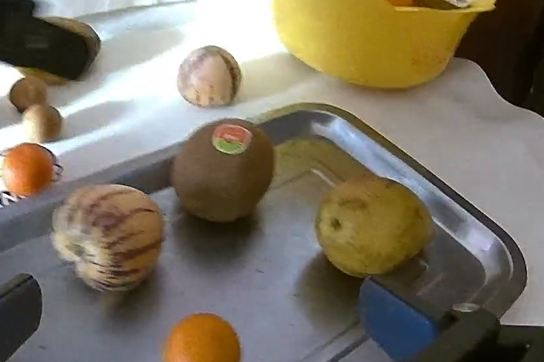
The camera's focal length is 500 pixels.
Prompt: The direction from the striped melon-like fruit at (107, 237) to the yellow bowl at (367, 36) in the image: down or up?
Response: Up

Prompt: To reach where the yellow bowl at (367, 36) sits, must the yellow fruit at (374, 227) move closer to the camera or farther from the camera?
Response: Farther

Prompt: Camera-relative depth: does the striped melon-like fruit at (107, 237) move closer or farther to get to the yellow bowl at (367, 36)?
Response: Farther

Prompt: With the gripper camera view in mind, would the striped melon-like fruit at (107, 237) be narrower than 2.2 centimeters? (Y/N)
Response: N

Prompt: Which direction, right or left, would a robot push the yellow fruit at (374, 227) to get it to the striped melon-like fruit at (107, 237)?
Response: Left

Prompt: Moving the stickered kiwi horizontally to reach the yellow fruit at (374, 227): right or left?
Response: Right

Prompt: Horizontally in the photo, is the path from the stickered kiwi to the yellow bowl at (367, 36) to the right or to the left?
Response: Right

